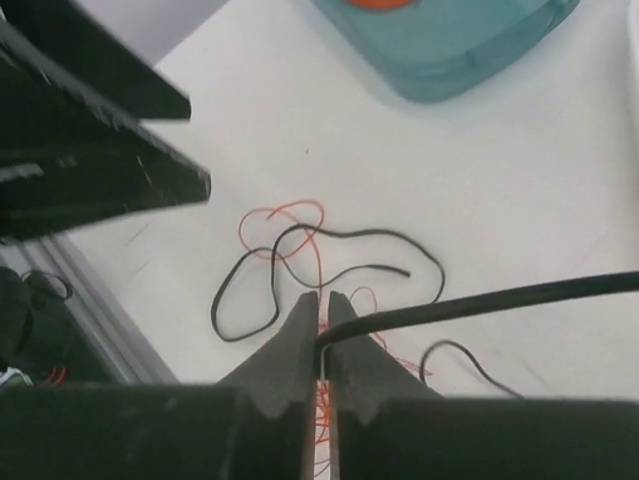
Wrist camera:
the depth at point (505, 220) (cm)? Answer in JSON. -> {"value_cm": 47.7}
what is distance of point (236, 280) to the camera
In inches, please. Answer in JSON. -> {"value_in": 20.4}
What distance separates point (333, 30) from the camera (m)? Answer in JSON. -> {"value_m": 0.646}
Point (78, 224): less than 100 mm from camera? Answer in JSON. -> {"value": false}
